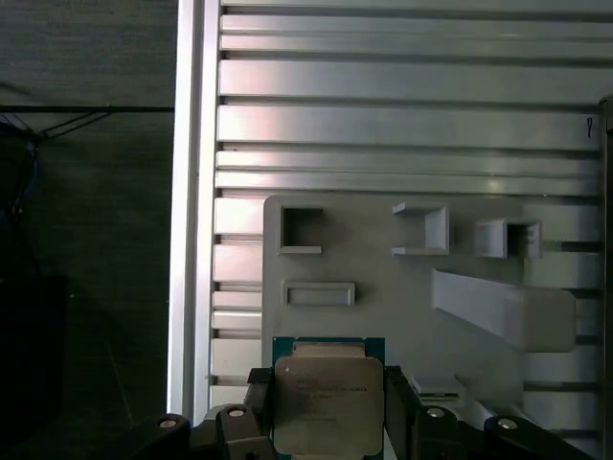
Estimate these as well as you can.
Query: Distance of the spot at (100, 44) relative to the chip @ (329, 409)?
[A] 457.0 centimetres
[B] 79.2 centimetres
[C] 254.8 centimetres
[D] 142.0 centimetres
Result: D
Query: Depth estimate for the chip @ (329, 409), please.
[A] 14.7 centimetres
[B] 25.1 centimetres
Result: A
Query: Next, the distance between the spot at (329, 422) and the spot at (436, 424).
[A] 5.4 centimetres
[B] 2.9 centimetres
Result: A
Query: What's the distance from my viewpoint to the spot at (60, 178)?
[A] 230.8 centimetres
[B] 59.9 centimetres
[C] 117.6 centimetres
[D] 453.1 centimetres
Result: C
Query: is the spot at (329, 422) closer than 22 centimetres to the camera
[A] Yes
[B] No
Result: A
